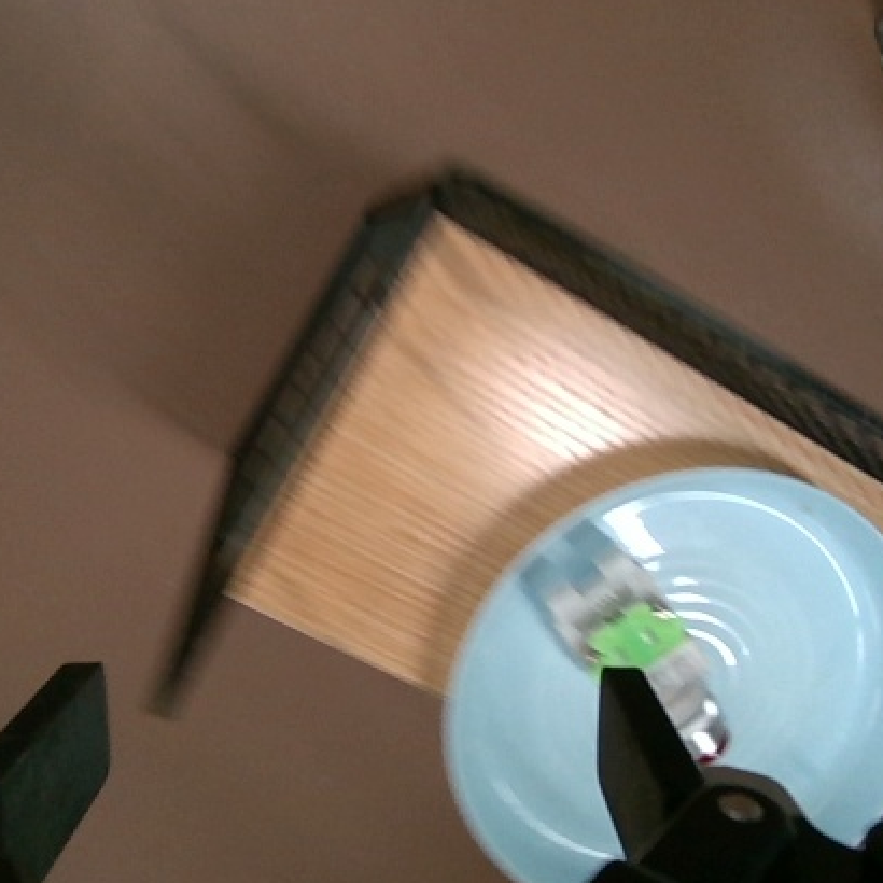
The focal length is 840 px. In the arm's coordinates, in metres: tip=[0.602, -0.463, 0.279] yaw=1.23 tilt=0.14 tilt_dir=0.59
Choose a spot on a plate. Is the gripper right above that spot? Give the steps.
Plate: pixel (808, 606)
Spot straight below the gripper: (332, 507)
Offset right in the image: about 0.182 m
Offset up in the image: about -0.048 m
Image right, in the arm's axes = (cos(yaw), sin(yaw)) = (cos(1.23), sin(1.23)) = (0.334, 0.942)
Image up, in the arm's axes = (-sin(yaw), cos(yaw)) = (-0.942, 0.334)
Move = offset right * image right + offset up * image up = 0.182 * (0.334, 0.942) + (-0.048) * (-0.942, 0.334) = (0.106, 0.155) m
New position = tip + move = (0.602, -0.463) + (0.106, 0.155) = (0.708, -0.308) m
Length of the move = sqrt(0.106^2 + 0.155^2) = 0.188 m
Lined up (within 0.02 m)? 0.188 >= 0.02, so no
